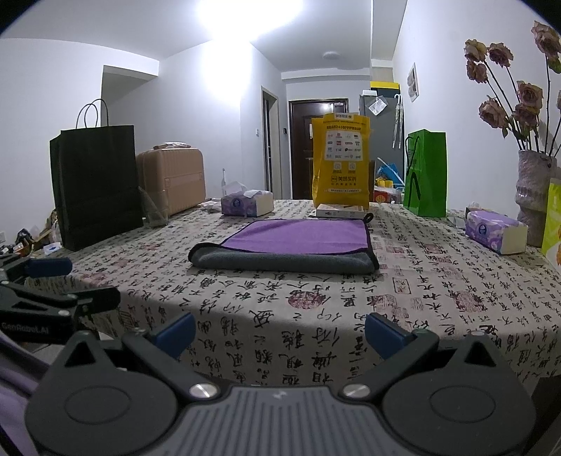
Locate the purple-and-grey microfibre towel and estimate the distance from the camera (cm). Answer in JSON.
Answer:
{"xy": [290, 245], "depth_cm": 48.3}

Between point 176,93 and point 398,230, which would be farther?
point 176,93

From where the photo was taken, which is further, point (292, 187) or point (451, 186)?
point (292, 187)

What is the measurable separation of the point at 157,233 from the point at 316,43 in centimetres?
384.6

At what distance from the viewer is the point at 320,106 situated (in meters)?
4.434

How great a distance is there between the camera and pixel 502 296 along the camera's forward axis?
0.856 ft

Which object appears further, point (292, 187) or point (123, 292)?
point (292, 187)

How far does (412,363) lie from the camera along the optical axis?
6.5 centimetres

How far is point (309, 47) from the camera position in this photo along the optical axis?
3.033m

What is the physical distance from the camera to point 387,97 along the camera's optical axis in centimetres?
271.2

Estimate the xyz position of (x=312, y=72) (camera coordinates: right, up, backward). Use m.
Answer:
(0.582, 3.377, -4.012)

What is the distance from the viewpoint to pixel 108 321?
357 millimetres

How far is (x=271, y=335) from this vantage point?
0.268 m

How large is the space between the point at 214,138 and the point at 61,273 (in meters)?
3.240

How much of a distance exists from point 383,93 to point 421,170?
2907 millimetres

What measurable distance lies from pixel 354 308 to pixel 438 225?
0.488 metres

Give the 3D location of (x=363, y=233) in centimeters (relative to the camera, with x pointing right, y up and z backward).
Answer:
(17.4, 4.2, -54.1)

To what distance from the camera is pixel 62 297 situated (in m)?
0.123
